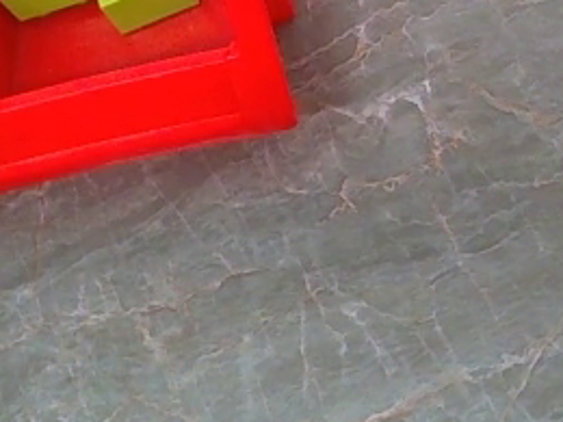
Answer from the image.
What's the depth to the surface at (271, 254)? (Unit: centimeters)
Estimated at 27.1 centimeters.
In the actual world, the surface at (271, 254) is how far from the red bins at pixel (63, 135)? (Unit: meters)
Approximately 0.074 meters.
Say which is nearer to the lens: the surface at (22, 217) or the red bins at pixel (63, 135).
That's the red bins at pixel (63, 135).
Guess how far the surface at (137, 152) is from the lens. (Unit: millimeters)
It's roughly 264 millimeters from the lens.
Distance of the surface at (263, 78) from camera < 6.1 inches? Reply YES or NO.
NO
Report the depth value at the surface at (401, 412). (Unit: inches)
9.6 inches.
